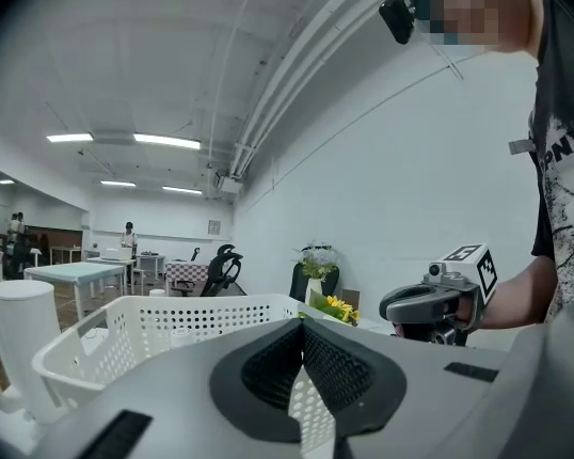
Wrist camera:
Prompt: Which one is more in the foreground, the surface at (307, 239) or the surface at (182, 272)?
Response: surface at (307, 239)

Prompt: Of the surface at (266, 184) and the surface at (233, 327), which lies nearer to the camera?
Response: surface at (233, 327)

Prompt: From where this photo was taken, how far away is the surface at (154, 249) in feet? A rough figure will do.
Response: 16

